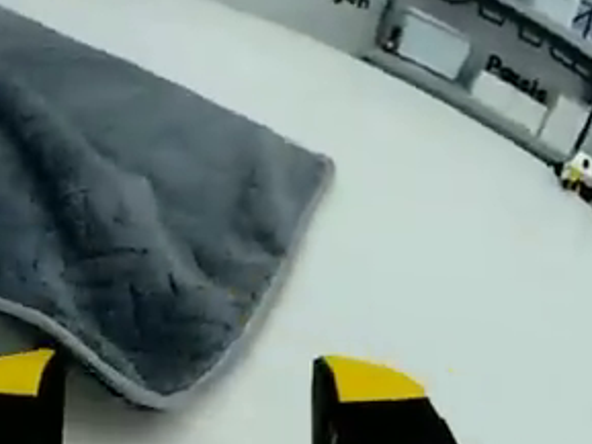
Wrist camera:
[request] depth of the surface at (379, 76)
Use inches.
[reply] I'd say 38.7 in.
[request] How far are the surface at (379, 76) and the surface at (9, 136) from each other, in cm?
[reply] Around 90.3 cm.
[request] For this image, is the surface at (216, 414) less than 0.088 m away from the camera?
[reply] no
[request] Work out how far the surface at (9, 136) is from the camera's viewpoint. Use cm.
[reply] It's about 21.7 cm away.
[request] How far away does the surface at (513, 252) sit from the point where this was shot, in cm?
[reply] The surface at (513, 252) sits about 39.9 cm away.
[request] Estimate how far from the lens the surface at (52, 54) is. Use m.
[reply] I'd estimate 0.324 m.
